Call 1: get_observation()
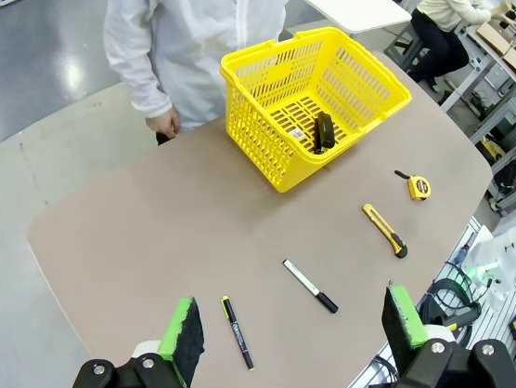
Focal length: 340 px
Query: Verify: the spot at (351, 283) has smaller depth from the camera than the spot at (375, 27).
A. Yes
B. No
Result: A
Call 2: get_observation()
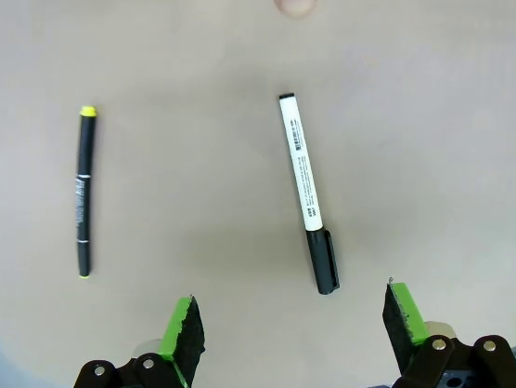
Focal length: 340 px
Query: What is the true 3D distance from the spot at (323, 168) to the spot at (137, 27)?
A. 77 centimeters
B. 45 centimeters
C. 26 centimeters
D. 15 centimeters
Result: D
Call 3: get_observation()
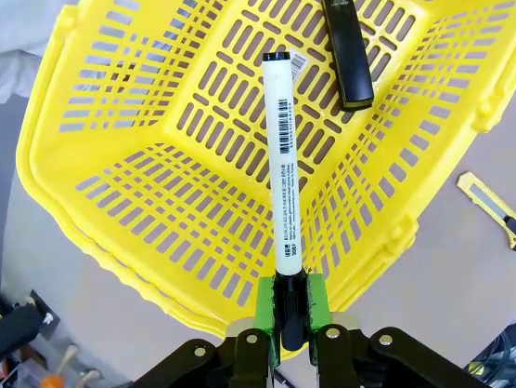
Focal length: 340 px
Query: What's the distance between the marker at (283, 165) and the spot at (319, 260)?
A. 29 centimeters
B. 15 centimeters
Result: B
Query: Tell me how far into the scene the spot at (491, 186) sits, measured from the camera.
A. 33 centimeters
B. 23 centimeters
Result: A
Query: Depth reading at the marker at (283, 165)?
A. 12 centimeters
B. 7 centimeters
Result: A
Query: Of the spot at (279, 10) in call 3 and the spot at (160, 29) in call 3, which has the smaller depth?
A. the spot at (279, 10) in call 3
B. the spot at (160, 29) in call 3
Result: B
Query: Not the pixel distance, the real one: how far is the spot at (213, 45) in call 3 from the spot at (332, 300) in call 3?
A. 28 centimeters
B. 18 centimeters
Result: A
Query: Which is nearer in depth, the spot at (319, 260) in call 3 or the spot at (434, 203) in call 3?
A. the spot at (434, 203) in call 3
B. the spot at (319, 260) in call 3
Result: B
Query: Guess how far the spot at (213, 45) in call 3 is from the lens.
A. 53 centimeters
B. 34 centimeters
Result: B
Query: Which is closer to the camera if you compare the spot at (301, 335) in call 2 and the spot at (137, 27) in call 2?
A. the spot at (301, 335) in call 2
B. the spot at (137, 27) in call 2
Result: B
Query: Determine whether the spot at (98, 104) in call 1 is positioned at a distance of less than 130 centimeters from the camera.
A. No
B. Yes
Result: A
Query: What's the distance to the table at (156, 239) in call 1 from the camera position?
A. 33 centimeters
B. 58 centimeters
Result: B
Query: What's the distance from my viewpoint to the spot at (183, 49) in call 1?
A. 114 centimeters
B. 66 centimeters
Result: B
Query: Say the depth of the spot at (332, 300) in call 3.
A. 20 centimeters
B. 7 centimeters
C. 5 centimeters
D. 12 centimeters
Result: A
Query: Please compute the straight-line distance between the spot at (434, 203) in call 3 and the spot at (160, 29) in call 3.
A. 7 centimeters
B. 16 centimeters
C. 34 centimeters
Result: C
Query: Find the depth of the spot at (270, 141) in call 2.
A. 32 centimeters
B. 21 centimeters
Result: B
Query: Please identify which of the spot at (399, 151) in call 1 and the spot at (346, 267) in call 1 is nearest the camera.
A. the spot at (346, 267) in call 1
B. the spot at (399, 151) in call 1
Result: A
